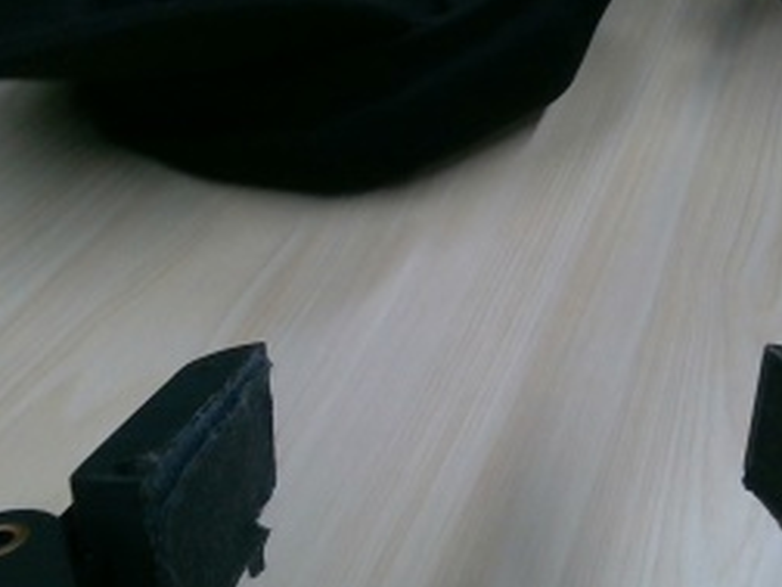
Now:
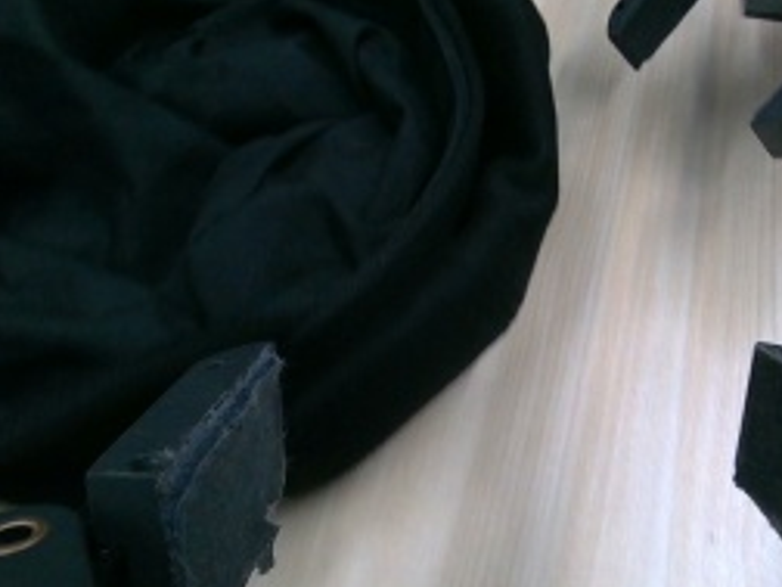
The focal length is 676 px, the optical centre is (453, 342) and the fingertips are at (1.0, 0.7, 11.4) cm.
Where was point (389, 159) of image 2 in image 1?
out of view
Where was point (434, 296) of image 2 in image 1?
[511, 32]
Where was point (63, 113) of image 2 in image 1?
out of view
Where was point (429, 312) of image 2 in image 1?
[506, 42]
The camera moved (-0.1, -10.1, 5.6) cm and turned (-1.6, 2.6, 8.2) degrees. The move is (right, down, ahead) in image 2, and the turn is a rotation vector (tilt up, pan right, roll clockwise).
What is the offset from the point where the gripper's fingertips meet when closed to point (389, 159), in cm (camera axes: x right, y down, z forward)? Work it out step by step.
In image 1: out of view, so can't triangulate
Depth ≈ 20.5 cm
Right of the camera = (x − centre x) × depth / focal length = (389 − 453) × 20.5 / 676 = -1.9 cm
Down from the camera = (y − centre y) × depth / focal length = (159 − 342) × 20.5 / 676 = -5.5 cm
Offset = (right, down, depth) − fingertips = (-1.9, -5.5, 20.5) − (1.0, 0.7, 11.4) = (-2.9, -6.2, 9.1) cm
Between the fingers? no
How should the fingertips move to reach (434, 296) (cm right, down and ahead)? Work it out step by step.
In image 1: (511, 32)
Lens distortion: small
Without the rotation = (511, 32) rotated by (1.6, -2.6, -8.2) degrees = (434, 6)
Parallax in y = 6 − 296 = -290 px
Pixels from centre = 6 − 342 = -336 px
Depth = (focal length × move down − pixels from centre × move ahead) / parallax = (676 × (-10.1) − (-336) × 5.6) / (-290) = (-6827.6 − (-1881.6)) / (-290) = -4946 / (-290) = 17.1 cm
Right of the camera = (x − centre x) × depth / focal length = (434 − 453) × 17.1 / 676 = -0.5 cm
Down from the camera = (y − centre y) × depth / focal length = (296 − 342) × 17.1 / 676 = -1.2 cm
Offset = (right, down, depth) − fingertips = (-0.5, -1.2, 17.1) − (1.0, 0.7, 11.4) = (-1.5, -1.9, 5.7) cm
Between the fingers? no
